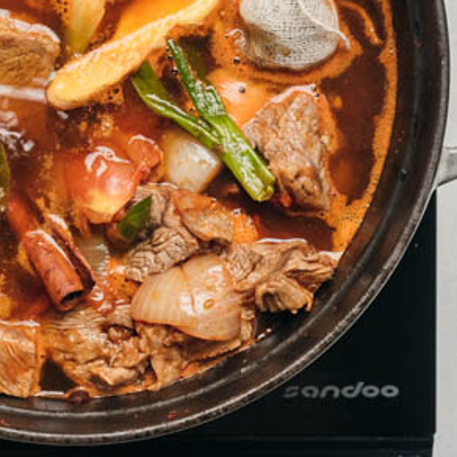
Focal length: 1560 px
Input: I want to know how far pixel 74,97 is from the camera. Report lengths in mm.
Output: about 609 millimeters
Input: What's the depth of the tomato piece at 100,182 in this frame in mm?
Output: about 613 millimeters
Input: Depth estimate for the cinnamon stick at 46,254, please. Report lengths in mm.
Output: about 608 millimeters
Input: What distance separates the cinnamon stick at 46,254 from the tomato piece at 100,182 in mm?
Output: about 35 millimeters
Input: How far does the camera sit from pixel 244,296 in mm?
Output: about 604 millimeters
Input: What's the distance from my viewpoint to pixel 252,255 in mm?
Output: about 609 millimeters
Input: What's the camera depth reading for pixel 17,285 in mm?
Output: about 617 millimeters
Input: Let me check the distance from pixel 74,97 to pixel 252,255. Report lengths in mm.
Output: about 93 millimeters
